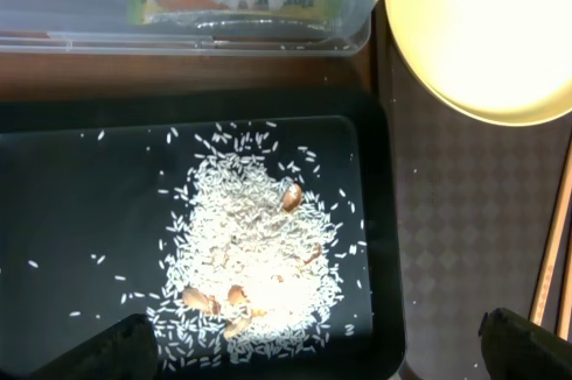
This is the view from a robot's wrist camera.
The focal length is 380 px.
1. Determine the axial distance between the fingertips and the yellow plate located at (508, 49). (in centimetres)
23.8 cm
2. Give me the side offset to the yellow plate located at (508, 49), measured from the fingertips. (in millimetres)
right: 147 mm
